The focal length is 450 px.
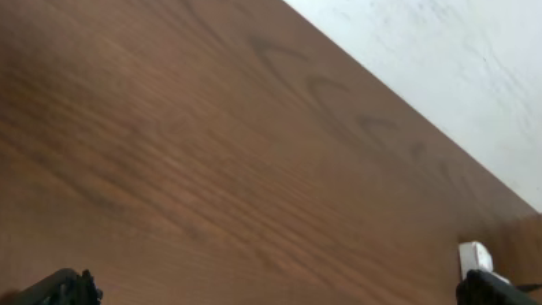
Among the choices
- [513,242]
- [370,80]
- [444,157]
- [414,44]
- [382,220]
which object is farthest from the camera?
[513,242]

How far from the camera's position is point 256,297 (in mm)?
402

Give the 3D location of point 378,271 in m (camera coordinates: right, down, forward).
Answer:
(0.130, 0.144, 0.540)

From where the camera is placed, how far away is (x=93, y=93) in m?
0.36

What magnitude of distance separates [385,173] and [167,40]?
35.4 cm

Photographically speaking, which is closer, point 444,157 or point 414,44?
point 414,44

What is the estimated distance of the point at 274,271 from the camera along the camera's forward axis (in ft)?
1.40

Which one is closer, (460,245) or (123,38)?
(123,38)

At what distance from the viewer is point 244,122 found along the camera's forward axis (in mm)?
465

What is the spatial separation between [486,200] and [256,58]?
587 millimetres

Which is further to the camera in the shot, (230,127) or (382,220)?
(382,220)

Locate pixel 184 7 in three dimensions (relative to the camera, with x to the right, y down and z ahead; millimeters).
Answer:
(-90, -151, 458)

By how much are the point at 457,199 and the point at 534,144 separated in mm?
205

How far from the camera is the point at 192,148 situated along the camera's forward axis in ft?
1.33

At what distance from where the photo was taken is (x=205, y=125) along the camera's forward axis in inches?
16.84

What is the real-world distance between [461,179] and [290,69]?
1.431 ft

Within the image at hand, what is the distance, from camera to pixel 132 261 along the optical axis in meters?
0.34

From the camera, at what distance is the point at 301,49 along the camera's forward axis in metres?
0.58

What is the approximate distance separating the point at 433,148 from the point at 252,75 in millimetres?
409

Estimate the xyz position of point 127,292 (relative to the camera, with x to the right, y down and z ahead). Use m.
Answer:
(-0.103, 0.101, 0.325)

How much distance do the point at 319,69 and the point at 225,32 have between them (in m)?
0.16

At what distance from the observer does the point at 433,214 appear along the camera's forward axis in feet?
2.25

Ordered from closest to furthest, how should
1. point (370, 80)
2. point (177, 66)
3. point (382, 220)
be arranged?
point (177, 66), point (382, 220), point (370, 80)
